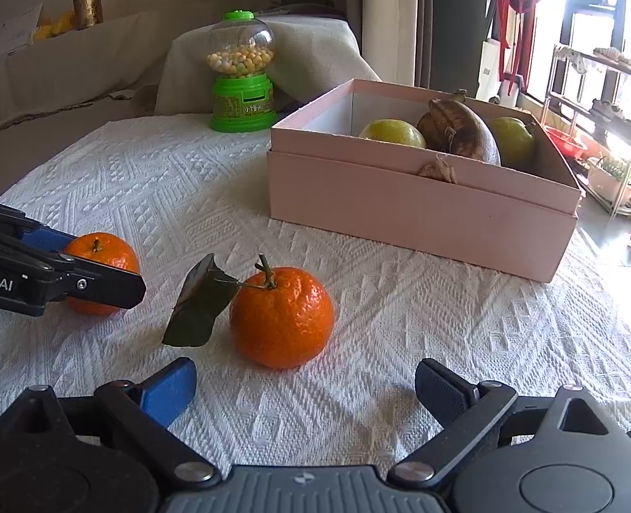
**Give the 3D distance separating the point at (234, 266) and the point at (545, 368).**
183 millimetres

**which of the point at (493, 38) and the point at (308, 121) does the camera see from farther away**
The point at (493, 38)

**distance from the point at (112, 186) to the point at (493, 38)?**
1454 millimetres

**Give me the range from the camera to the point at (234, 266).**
219 millimetres

